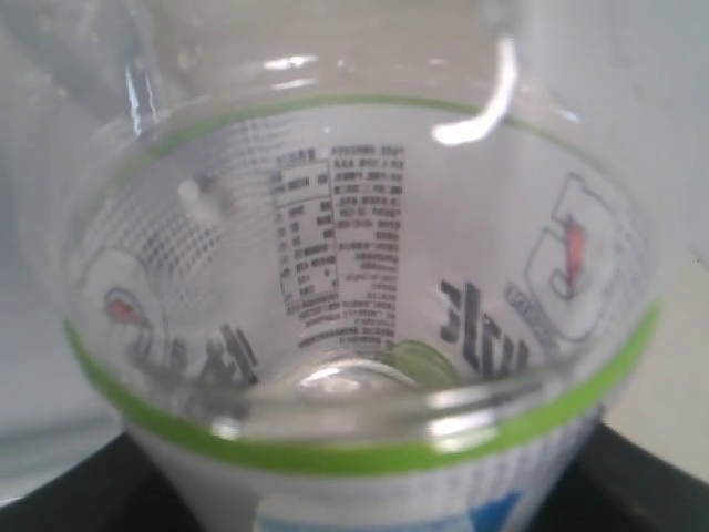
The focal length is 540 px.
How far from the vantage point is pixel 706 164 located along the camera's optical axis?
38.6 centimetres

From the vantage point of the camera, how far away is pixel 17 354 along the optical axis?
0.616 ft

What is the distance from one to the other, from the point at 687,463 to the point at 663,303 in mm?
105

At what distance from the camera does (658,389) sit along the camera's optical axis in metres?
0.291

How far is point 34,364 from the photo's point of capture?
18.8 cm

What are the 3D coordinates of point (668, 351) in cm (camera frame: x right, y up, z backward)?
(17.9, -5.9, -31.3)

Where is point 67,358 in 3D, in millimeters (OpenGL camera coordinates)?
(-101, -39, -195)

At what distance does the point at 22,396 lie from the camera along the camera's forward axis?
0.179 metres

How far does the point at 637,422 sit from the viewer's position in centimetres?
27.1

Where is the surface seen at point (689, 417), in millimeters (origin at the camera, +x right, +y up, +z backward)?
(175, -88, -287)

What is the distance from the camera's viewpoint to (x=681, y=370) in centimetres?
30.7

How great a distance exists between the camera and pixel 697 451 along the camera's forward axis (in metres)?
0.273

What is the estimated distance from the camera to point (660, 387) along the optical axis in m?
0.293
